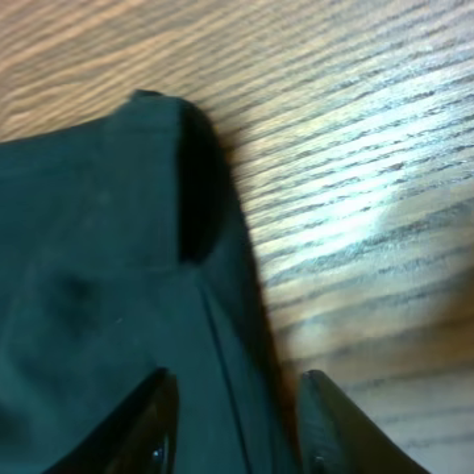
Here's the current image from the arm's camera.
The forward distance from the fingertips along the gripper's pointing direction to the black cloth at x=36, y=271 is 7.7 cm.
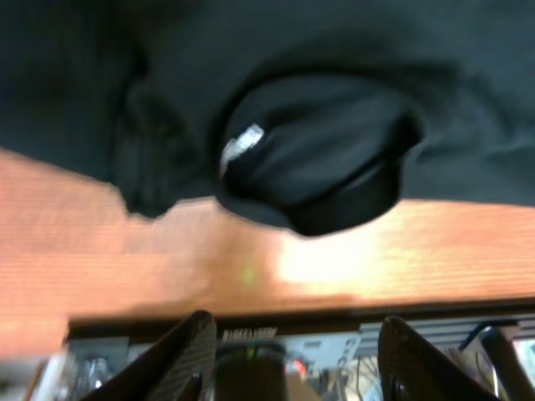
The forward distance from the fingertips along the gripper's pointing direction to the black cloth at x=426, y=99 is 12.1 cm.
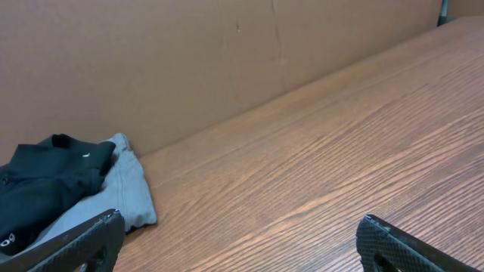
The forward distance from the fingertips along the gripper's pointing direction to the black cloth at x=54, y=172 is 24.4 cm.
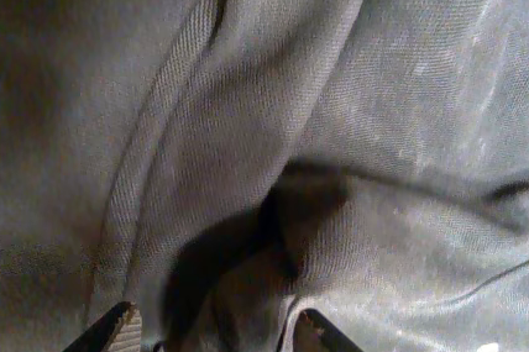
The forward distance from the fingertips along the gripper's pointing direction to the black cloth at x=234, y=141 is 3.5 cm.
